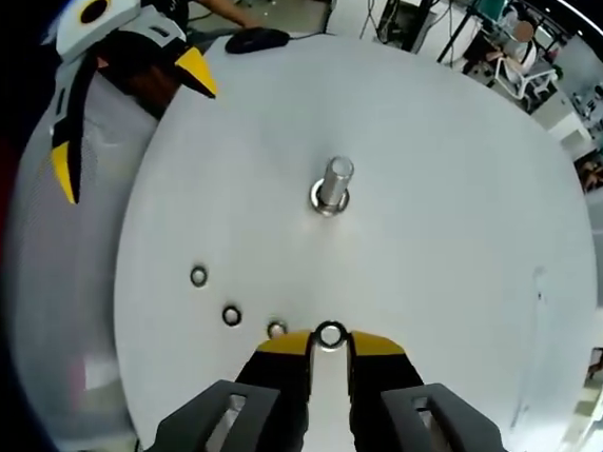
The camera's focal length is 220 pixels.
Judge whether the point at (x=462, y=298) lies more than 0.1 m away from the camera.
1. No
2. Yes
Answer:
2. Yes
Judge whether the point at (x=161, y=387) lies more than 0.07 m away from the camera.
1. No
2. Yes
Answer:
2. Yes
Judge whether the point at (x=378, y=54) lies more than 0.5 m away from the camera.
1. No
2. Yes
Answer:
1. No
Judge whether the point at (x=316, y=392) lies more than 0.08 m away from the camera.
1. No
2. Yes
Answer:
2. Yes
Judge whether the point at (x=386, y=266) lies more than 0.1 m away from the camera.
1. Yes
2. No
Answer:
1. Yes
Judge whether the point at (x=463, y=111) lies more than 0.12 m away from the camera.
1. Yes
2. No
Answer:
1. Yes
